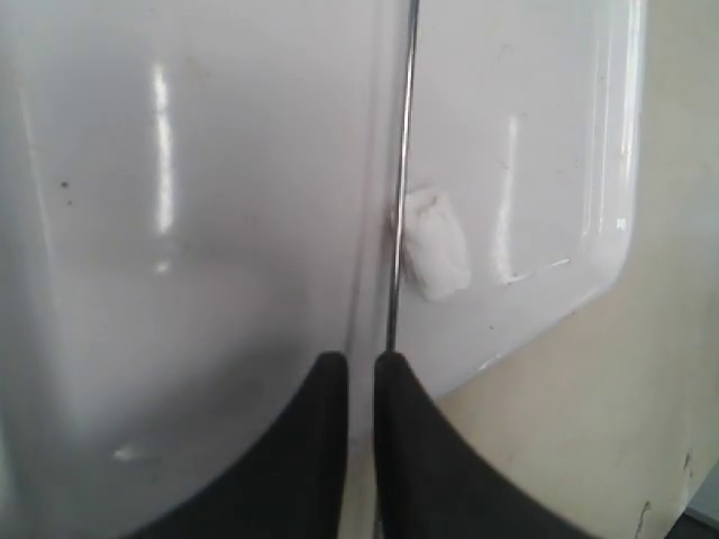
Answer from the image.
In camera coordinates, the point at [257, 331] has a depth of 5 inches.
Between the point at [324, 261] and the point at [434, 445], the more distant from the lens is the point at [324, 261].
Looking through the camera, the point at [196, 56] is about 4 inches away.
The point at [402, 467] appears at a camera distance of 3 inches.
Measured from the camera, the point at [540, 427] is 10 inches away.
